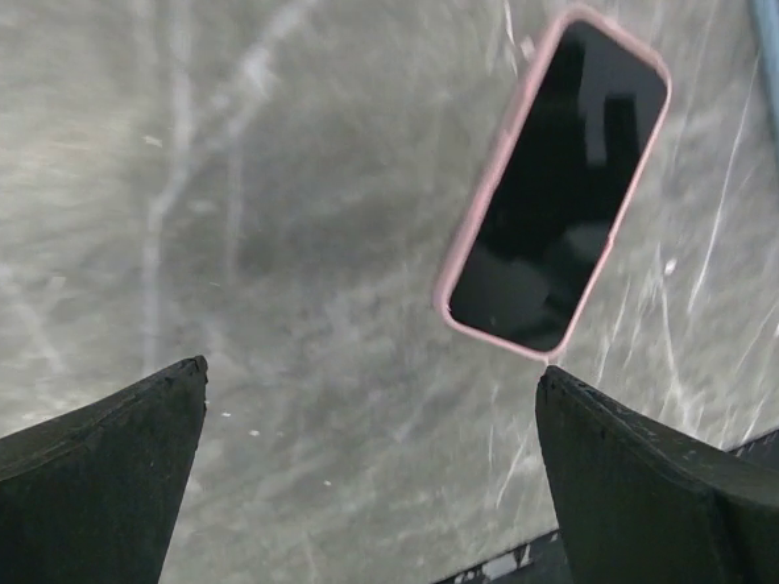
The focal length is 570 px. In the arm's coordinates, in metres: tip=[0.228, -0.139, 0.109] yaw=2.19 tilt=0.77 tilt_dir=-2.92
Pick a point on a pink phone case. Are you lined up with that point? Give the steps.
Pink phone case: pixel (581, 13)
Where the gripper would land if it went straight down: (294, 305)
Offset right in the picture ≈ 0.131 m
Offset up in the picture ≈ 0.129 m
Picture right, in the arm's axes = (cos(yaw), sin(yaw)) = (cos(2.19), sin(2.19)) = (-0.580, 0.814)
Picture up, in the arm's axes = (-sin(yaw), cos(yaw)) = (-0.814, -0.580)
Move = offset right · picture right + offset up · picture up = 0.131 · (-0.580, 0.814) + 0.129 · (-0.814, -0.580) = (-0.181, 0.032) m
Goal = tip + move = (0.228, -0.139) + (-0.181, 0.032) = (0.047, -0.107) m
Length of the move = √((-0.181)² + 0.032²) = 0.184 m
Lined up (within 0.02 m)? 0.184 ≥ 0.02, so no
